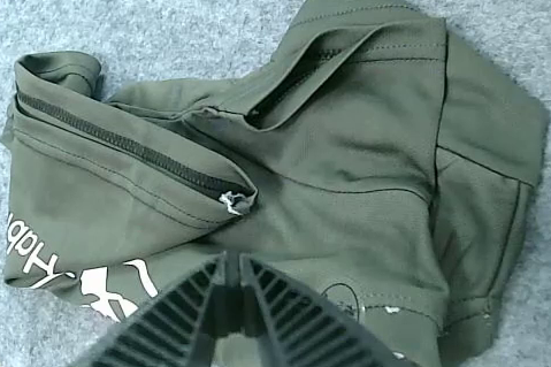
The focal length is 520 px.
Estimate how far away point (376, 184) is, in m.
0.227
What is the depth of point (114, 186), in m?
0.261
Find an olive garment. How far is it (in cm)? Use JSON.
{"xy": [370, 162], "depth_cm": 23.5}
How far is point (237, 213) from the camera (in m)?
0.238
